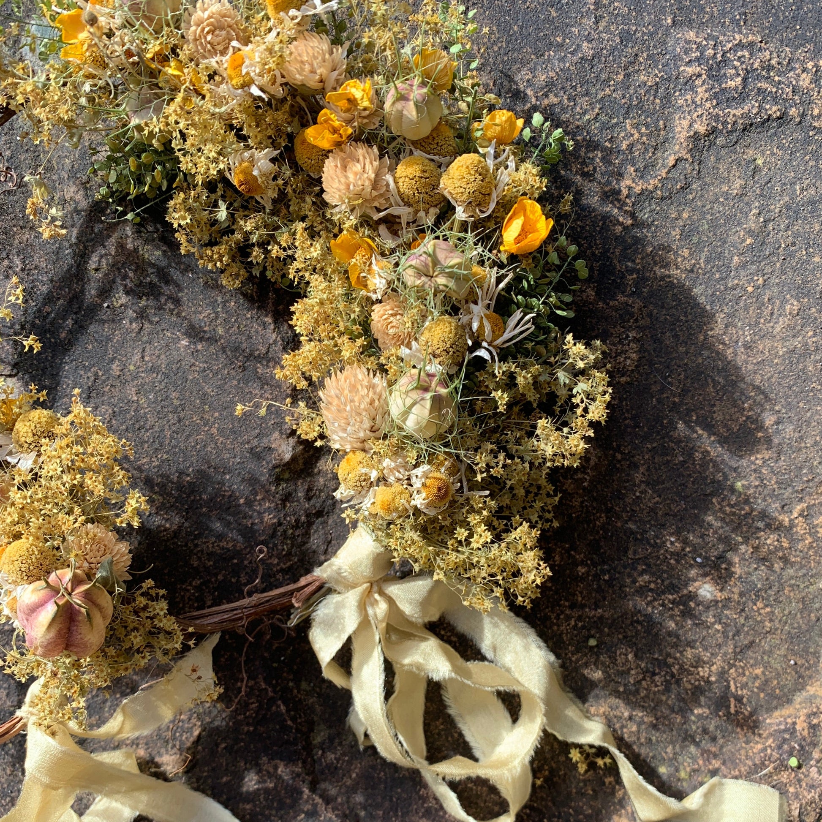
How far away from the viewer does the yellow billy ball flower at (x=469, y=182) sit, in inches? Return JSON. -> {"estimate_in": 16.0}
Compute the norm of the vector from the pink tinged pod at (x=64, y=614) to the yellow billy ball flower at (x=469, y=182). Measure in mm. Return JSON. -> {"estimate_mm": 207}
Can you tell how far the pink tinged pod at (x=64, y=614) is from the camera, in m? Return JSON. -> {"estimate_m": 0.405}
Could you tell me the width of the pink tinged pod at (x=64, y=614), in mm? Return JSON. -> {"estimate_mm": 34}
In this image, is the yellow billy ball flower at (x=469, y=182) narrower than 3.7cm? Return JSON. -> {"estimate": true}
